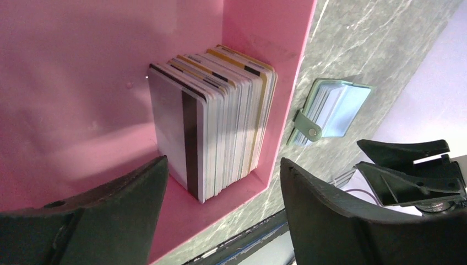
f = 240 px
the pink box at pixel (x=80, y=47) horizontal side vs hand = left
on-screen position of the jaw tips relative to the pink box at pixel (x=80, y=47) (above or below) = below
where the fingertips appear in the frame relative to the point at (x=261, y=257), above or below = above
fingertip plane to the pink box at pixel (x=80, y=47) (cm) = 2.7
